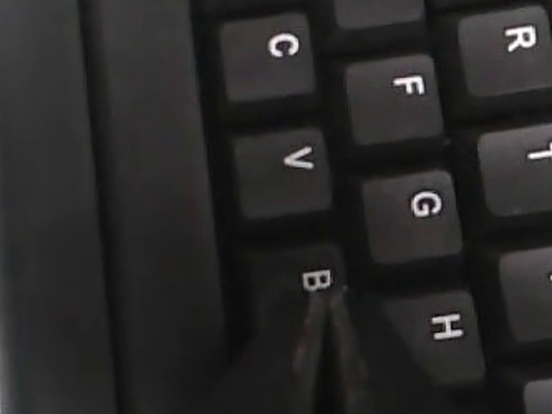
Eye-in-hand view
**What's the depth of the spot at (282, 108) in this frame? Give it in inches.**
Roughly 5.0 inches.

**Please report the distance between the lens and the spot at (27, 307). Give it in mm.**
Roughly 132 millimeters.

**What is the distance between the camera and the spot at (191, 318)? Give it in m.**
Roughly 0.125 meters.

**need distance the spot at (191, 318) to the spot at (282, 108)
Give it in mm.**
Roughly 35 millimeters.

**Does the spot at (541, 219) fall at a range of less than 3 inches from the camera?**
No.

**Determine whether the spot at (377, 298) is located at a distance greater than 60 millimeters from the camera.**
Yes.

